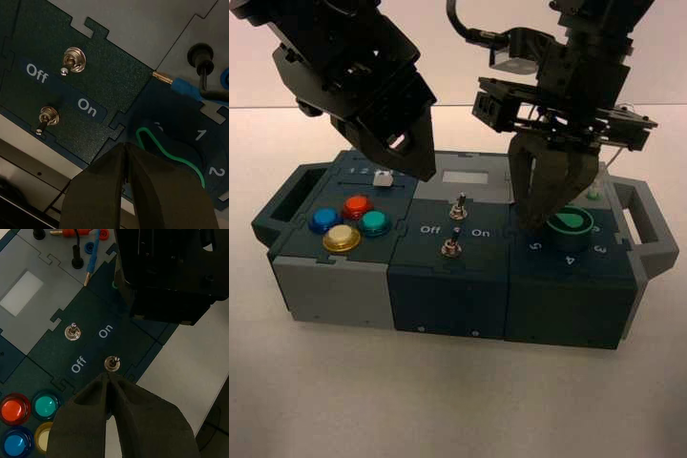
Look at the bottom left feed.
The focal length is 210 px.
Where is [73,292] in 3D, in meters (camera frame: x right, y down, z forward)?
(-0.046, -0.057, 0.228)

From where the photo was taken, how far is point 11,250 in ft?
0.744

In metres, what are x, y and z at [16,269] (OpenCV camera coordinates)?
(-0.112, -0.084, 0.225)

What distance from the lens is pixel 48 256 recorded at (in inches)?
9.05

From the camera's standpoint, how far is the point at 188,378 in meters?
0.313

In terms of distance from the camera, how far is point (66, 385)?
0.705 ft

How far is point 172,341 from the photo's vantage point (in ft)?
1.043

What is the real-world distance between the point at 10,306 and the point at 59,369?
9.0cm

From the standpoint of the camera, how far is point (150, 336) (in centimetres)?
23.0

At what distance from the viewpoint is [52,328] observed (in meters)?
0.221

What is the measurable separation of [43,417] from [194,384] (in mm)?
218

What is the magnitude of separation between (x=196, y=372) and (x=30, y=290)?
0.833 ft

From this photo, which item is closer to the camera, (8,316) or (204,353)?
(8,316)

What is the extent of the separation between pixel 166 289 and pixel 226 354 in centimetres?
27.7

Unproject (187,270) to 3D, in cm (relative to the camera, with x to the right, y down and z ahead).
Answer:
(3.2, -3.2, 9.4)

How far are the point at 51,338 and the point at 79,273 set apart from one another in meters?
0.080

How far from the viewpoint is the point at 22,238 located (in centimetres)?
23.0

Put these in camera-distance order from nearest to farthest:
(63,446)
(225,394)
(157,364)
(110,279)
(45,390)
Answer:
(63,446) → (45,390) → (110,279) → (157,364) → (225,394)

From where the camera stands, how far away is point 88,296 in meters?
0.229

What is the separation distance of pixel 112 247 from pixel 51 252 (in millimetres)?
70

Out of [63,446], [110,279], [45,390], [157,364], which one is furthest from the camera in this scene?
[157,364]

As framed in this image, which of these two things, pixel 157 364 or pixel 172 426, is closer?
pixel 172 426
